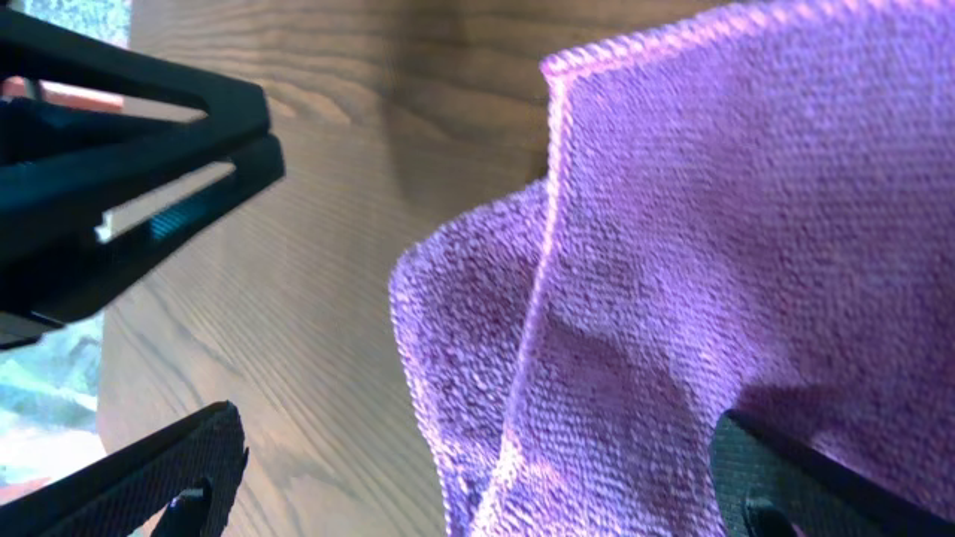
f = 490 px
After going 5.6 centimetres forward, am I still short of the purple cloth at <705, 278>?
=> Nope
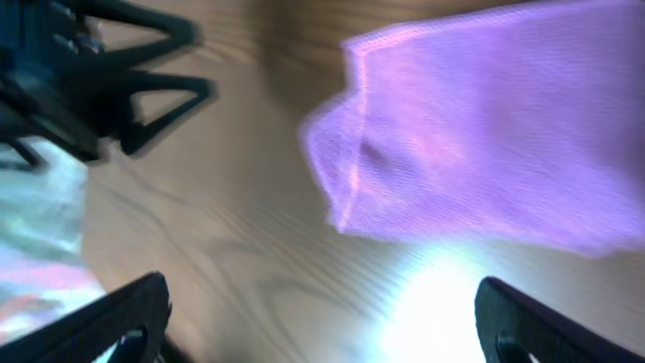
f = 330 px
After going 9 centimetres forward, am I still short of the purple cloth at <478, 137>?
=> Yep
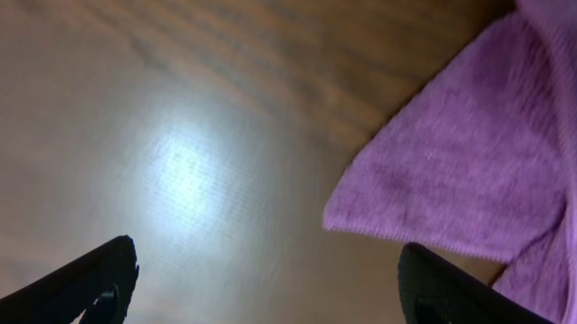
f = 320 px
After going 15 centimetres forward, am I still short of the purple cloth at <460, 183>?
=> Nope
